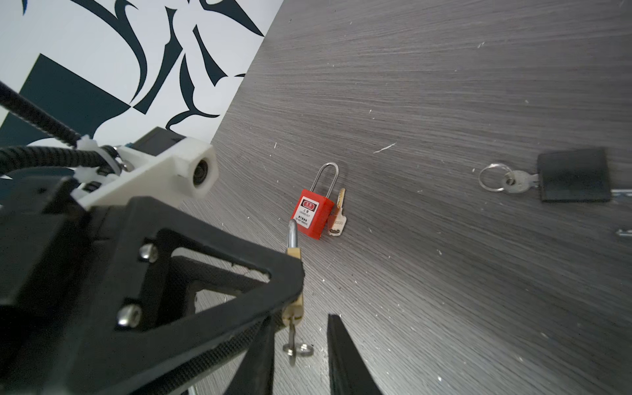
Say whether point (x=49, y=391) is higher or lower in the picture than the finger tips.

Lower.

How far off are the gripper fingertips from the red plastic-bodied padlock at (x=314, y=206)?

164 mm.

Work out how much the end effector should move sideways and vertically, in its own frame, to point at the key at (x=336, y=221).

Right by 42 mm, down by 46 mm.

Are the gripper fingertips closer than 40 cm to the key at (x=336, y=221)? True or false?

true

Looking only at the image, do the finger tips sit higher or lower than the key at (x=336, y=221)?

Lower.

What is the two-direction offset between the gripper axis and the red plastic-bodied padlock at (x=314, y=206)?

Right by 17 mm, down by 33 mm.

